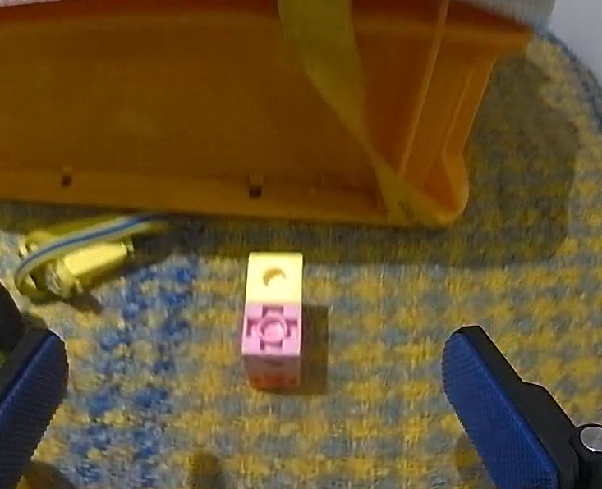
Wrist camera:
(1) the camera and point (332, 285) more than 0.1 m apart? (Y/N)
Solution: Y
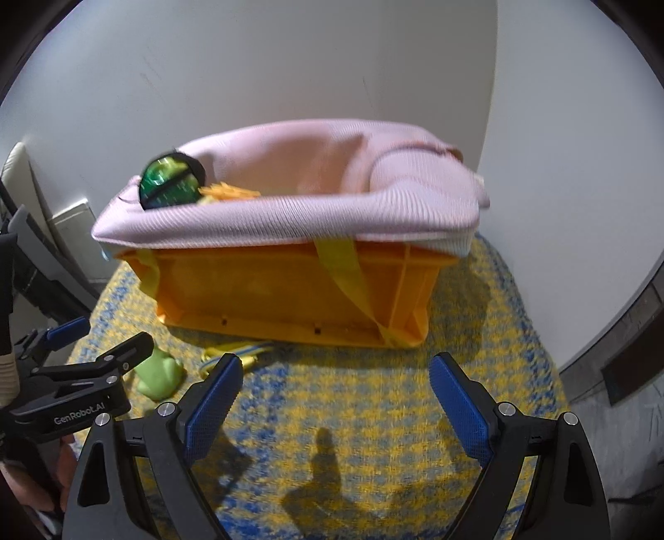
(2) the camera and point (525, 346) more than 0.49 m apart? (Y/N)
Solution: N
